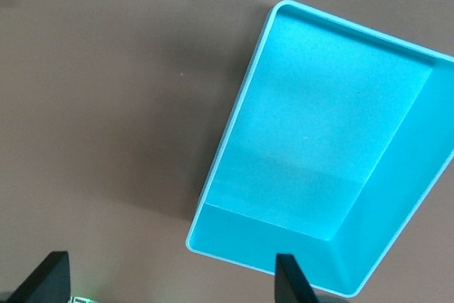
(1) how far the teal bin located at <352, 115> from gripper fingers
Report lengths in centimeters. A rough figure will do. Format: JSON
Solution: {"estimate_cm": 39}
